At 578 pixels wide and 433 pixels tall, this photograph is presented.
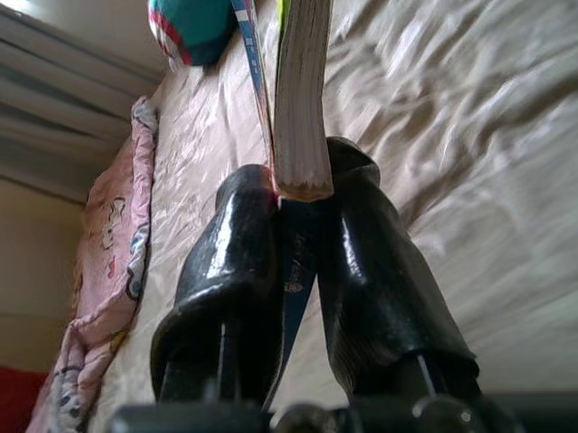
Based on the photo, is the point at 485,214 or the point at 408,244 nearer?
the point at 408,244

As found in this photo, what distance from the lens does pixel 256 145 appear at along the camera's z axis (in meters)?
0.625

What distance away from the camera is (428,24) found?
1.307 ft

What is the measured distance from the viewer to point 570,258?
0.734 feet

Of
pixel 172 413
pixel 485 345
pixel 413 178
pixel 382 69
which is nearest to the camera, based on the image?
pixel 172 413

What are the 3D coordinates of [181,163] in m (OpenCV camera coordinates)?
(-0.262, -0.123, 0.895)

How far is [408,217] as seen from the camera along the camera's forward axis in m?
0.327

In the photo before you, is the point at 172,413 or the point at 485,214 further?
the point at 485,214

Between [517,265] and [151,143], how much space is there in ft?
3.456

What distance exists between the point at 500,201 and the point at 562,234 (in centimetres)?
4.7

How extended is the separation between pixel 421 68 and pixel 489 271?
0.232 metres

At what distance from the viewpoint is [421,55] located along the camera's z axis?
15.30 inches

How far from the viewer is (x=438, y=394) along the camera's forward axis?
0.061 m

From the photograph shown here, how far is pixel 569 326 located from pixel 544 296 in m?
0.021

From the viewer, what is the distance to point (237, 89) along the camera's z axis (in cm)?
77.3

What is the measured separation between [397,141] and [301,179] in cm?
33.0

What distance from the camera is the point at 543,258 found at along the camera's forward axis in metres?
0.235

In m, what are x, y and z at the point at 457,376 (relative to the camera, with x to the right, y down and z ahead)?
(0.033, 0.031, 0.069)

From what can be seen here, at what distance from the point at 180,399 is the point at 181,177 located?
2.747 feet

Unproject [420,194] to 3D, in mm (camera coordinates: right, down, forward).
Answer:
(120, -17, 326)

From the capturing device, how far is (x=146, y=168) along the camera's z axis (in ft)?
3.361

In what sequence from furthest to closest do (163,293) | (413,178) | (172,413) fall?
1. (163,293)
2. (413,178)
3. (172,413)

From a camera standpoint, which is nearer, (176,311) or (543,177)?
(176,311)
